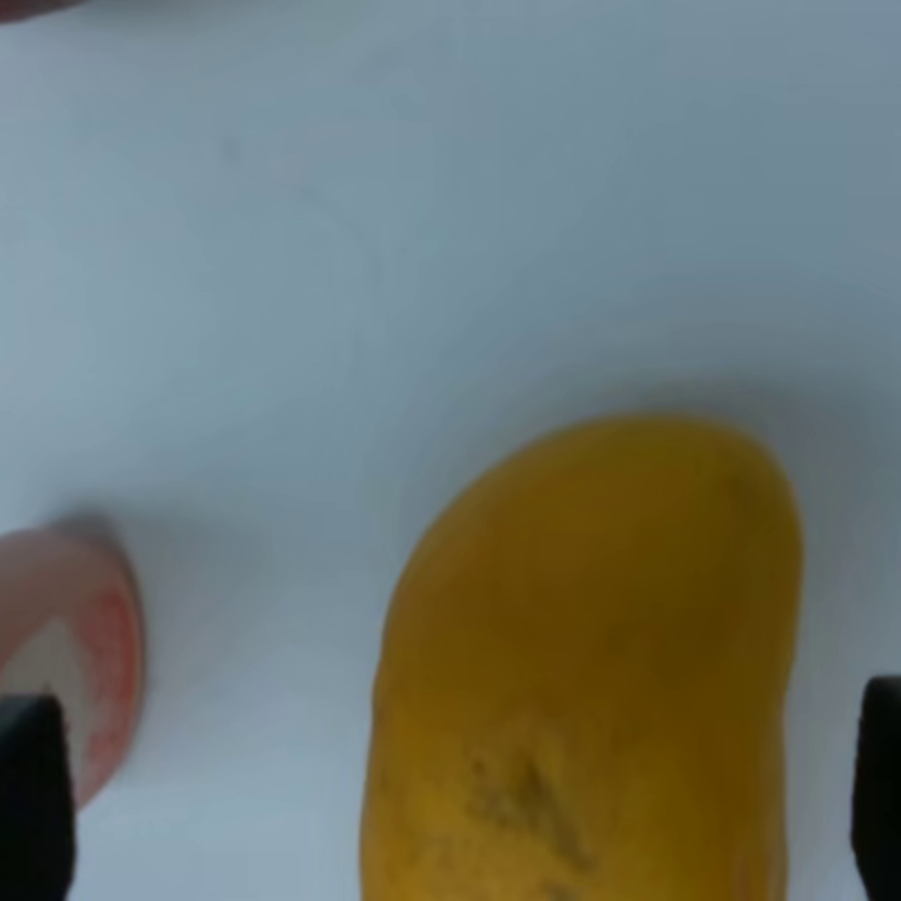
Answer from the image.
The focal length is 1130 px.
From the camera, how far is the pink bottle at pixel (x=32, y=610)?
The pink bottle at pixel (x=32, y=610) lies at roughly 0.182 m from the camera.
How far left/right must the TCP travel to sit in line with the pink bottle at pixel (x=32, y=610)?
Relative to the jaws, the side-to-side position of the pink bottle at pixel (x=32, y=610) is 0.067 m left.
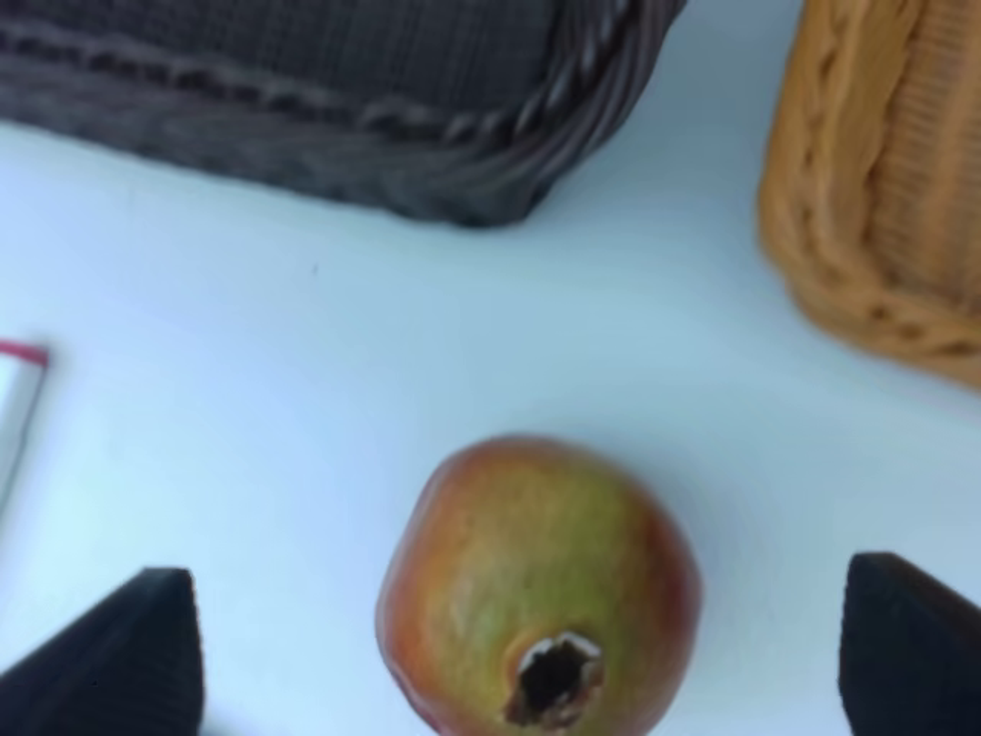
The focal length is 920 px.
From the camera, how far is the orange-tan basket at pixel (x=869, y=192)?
The orange-tan basket at pixel (x=869, y=192) lies at roughly 0.261 m from the camera.
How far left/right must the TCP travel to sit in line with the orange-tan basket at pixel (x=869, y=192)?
Relative to the jaws, the side-to-side position of the orange-tan basket at pixel (x=869, y=192) is 0.103 m right.
